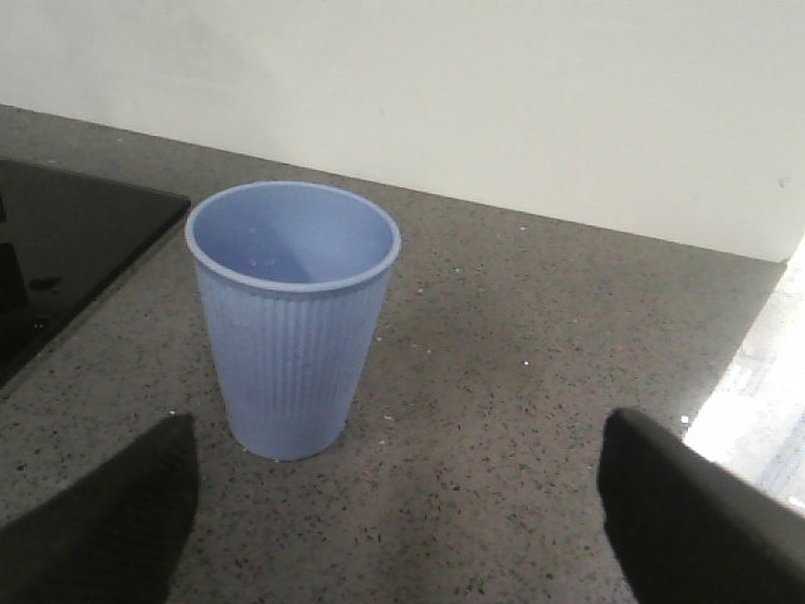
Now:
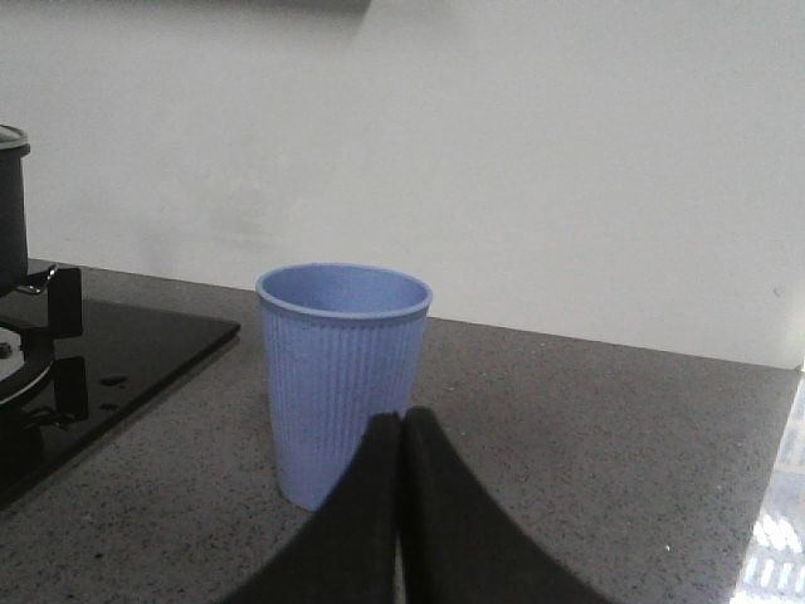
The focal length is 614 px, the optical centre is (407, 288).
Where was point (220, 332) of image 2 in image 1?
[166, 214]
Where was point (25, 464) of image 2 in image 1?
out of view
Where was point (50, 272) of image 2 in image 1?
out of view
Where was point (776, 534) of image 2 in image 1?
hidden
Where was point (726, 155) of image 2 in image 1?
[762, 20]
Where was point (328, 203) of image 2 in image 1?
[289, 48]
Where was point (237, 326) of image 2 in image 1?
[186, 203]
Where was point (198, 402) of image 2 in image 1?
[142, 308]
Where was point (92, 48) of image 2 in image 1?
out of view
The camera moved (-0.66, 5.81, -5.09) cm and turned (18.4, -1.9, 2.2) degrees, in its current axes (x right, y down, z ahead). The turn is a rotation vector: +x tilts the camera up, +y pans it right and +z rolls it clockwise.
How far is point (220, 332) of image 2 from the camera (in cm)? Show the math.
Match in image 1: (166, 214)
Lens distortion: small
Corrected for the turn = (166, 214) rotated by (-18.4, 1.9, -2.2) degrees = (187, 422)
Shift in y = 422 - 332 = 90 px
Pixels from centre = 422 - 288 = 134 px
Depth = (focal length * move down - pixels from centre * move ahead) / shift = (614 * 5.81 - 134 * (-5.09)) / 90 = (3567.34 - (-682.06)) / 90 = 4249.4 / 90 = 47.2 cm
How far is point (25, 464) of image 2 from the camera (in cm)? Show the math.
Match in image 1: out of view, so can't triangulate
Estimated depth: about 30.3 cm
